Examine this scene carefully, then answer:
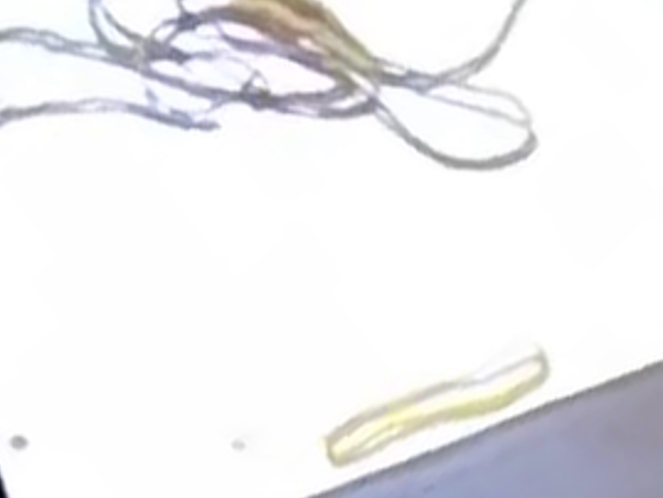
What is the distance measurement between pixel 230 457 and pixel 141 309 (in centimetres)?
5.1

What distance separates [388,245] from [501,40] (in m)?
0.08

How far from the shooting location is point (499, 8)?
540 millimetres

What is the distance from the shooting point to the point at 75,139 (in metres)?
0.53

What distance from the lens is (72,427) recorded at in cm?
45.7

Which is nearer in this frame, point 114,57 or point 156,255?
point 156,255

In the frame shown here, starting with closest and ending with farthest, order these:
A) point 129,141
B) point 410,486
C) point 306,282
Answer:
point 410,486 < point 306,282 < point 129,141

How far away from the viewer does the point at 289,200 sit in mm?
497

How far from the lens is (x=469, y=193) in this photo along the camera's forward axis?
491 mm

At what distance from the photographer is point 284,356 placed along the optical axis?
45.7 cm

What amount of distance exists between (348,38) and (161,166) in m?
0.07

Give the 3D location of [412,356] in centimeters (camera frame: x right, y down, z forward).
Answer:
(1.9, 2.4, 44.9)

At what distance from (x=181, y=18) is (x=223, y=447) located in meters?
0.16

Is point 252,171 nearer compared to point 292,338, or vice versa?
point 292,338

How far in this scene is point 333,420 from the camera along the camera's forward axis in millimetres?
443

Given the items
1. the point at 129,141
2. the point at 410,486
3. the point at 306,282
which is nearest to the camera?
the point at 410,486

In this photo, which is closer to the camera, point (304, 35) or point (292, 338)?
point (292, 338)

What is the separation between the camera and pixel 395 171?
1.638 ft

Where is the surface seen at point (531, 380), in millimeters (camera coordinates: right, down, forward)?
(45, 30, 445)

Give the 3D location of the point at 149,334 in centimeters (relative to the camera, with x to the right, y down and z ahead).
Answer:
(-4.3, 2.0, 46.8)

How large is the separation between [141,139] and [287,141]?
0.129 feet

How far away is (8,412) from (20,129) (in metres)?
0.10

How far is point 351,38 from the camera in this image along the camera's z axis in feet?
1.76
